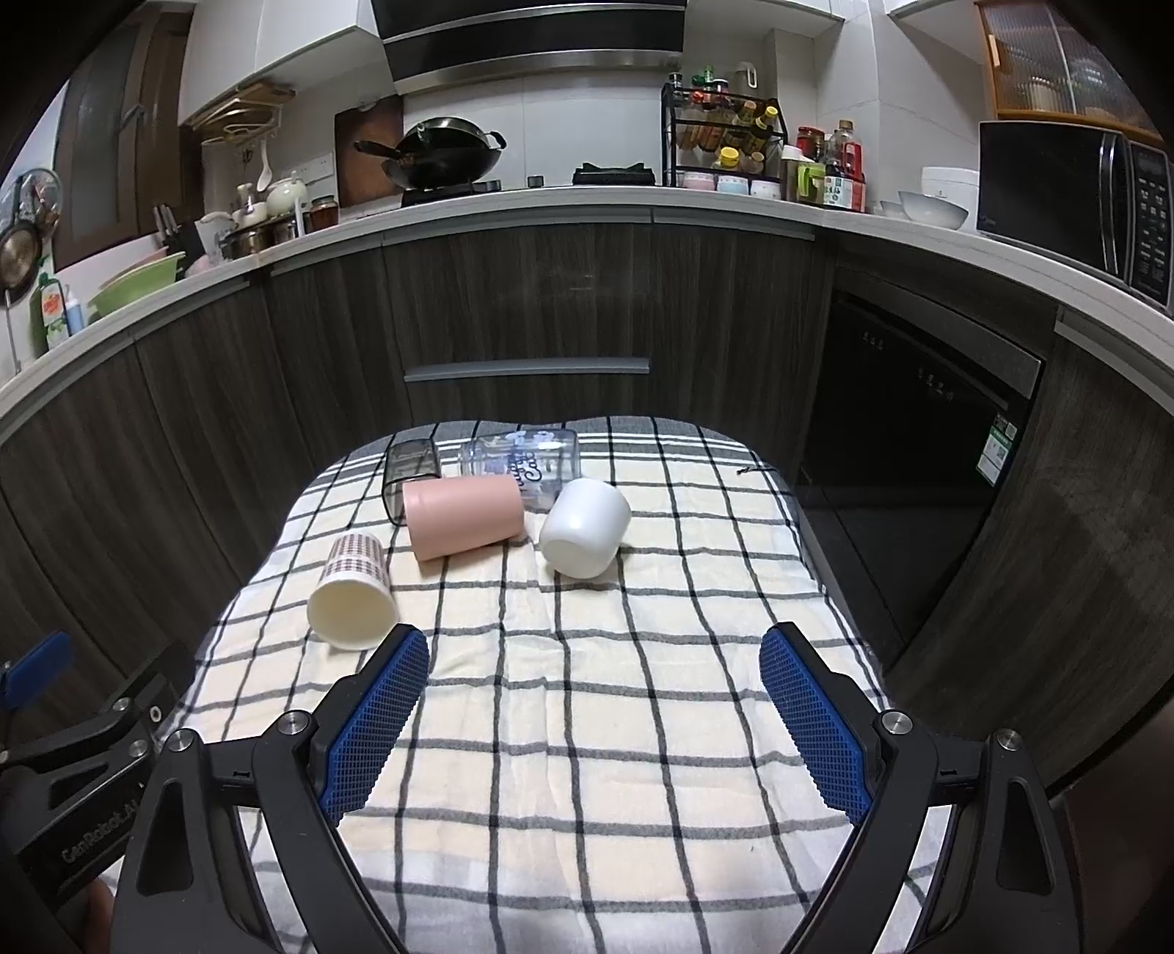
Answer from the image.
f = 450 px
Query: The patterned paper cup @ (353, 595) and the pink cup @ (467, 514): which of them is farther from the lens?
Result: The pink cup
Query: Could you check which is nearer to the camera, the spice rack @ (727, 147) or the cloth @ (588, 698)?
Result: The cloth
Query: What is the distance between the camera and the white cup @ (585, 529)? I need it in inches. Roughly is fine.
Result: ~14 inches
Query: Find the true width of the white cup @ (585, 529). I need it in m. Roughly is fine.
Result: ~0.06 meters
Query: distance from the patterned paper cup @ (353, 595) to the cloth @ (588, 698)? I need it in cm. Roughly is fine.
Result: ~19 centimeters
